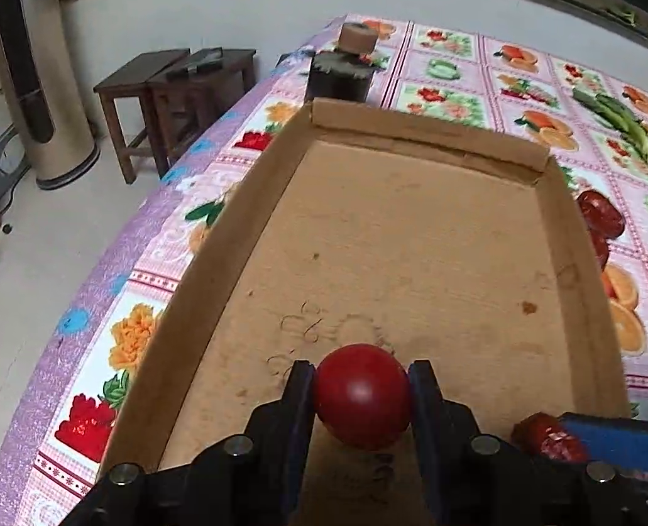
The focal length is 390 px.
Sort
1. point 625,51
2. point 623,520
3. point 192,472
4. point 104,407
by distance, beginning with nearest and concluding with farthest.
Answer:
point 623,520
point 192,472
point 104,407
point 625,51

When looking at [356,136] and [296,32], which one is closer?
[356,136]

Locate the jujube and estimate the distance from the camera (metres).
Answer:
(547, 436), 0.108 metres

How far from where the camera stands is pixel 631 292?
0.218 m

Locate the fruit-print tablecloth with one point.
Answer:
[506,68]

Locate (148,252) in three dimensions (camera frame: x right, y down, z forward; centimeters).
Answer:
(-11.1, -0.7, 22.7)

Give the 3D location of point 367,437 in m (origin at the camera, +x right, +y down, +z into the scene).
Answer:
(0.011, 0.048, 0.099)

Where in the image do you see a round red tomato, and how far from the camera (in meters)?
(362, 403), 0.099 meters

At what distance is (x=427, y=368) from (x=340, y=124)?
24.0 centimetres

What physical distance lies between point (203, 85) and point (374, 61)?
2.842ft

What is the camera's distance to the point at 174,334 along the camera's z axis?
16.0 centimetres

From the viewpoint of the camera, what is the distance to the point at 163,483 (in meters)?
0.070

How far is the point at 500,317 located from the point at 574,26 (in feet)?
4.514

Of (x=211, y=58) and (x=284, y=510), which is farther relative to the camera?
(x=211, y=58)

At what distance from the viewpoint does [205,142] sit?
314 millimetres

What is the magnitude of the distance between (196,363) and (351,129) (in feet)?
0.712

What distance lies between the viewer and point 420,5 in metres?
1.093

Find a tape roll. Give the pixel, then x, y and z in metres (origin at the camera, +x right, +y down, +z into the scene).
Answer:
(339, 71), at (0.011, -0.163, 0.302)

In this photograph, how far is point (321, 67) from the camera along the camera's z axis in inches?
12.03

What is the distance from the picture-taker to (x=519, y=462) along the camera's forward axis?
0.065 metres

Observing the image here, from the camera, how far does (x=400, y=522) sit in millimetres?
129

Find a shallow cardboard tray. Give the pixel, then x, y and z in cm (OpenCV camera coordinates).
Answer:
(430, 213), at (7.3, -3.4, 25.7)
